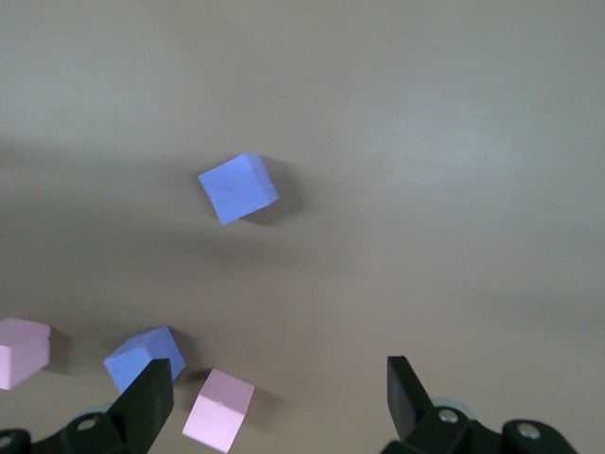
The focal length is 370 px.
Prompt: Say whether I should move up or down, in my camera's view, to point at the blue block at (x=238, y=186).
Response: Up

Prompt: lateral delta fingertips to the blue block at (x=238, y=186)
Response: 55 millimeters left

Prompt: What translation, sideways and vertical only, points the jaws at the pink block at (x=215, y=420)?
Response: 94 millimeters left, then 198 millimeters down

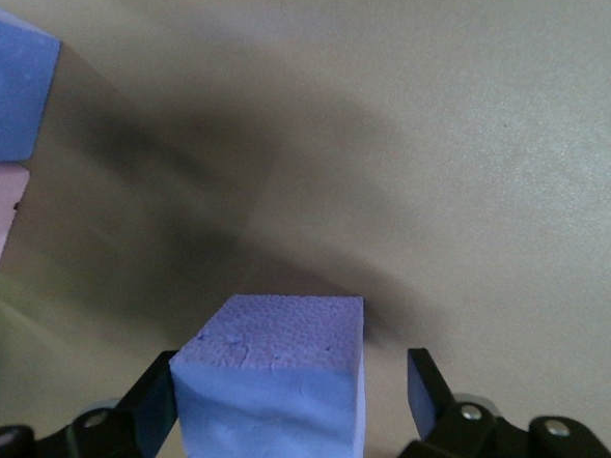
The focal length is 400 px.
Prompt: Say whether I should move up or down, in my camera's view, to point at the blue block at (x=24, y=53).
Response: Up

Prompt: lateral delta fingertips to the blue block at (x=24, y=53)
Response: 112 millimeters left

